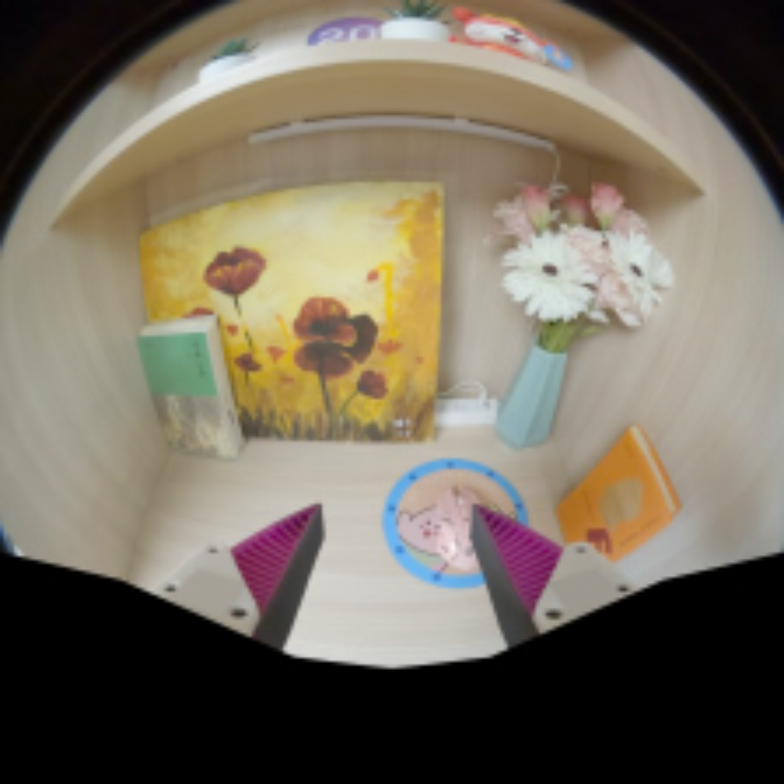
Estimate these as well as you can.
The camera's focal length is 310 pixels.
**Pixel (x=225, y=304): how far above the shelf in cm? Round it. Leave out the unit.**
25

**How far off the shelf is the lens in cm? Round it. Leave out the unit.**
41

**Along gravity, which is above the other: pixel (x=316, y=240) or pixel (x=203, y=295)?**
pixel (x=316, y=240)

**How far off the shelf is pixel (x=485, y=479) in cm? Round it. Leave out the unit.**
0

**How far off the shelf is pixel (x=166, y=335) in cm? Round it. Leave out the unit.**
23

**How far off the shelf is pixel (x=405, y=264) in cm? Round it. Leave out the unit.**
29

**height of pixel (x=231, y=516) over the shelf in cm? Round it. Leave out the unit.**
0

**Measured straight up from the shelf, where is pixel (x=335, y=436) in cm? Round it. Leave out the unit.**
2

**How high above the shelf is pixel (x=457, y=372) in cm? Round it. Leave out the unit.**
7

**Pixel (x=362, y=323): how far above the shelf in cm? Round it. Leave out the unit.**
21

